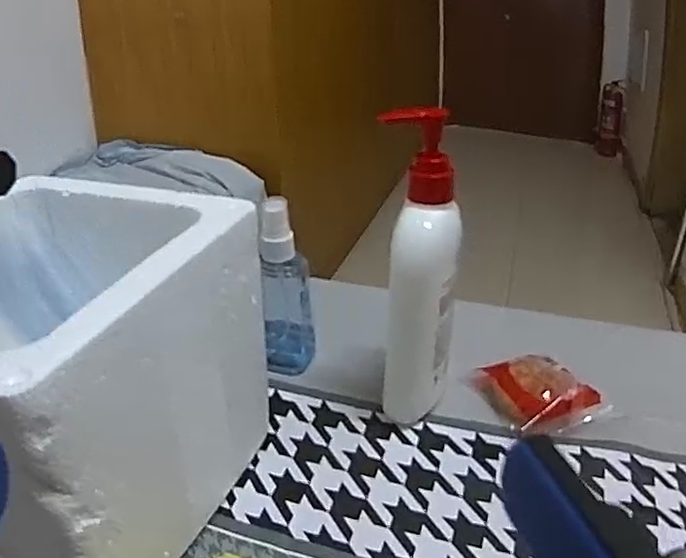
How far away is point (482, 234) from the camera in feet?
7.89

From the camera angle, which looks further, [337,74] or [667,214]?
[667,214]

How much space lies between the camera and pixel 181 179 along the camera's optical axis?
1.40 m

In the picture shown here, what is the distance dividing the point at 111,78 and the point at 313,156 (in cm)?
62.6

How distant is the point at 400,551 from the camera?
0.30 m

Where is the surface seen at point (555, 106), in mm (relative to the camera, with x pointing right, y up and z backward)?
(1381, 1076, -3528)

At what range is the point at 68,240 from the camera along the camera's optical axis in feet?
1.13

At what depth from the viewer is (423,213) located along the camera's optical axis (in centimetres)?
33.4

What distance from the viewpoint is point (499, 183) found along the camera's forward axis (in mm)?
2916

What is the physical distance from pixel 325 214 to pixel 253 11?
75.3 centimetres

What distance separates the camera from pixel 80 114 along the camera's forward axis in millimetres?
1524

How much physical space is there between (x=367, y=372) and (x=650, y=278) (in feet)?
6.62

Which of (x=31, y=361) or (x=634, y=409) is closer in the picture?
(x=31, y=361)

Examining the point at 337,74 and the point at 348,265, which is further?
the point at 348,265

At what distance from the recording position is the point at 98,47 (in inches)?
57.76

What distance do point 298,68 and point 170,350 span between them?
139.5 cm

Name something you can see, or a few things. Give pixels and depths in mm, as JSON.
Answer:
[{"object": "pump bottle", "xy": [424, 277], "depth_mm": 337}, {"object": "houndstooth-covered worktop", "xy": [448, 510], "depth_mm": 323}, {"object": "spray bottle", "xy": [283, 287], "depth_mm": 406}, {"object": "red packet", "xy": [540, 384], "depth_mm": 384}]

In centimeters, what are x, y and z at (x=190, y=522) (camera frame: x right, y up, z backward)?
(-7.7, -13.0, -29.0)
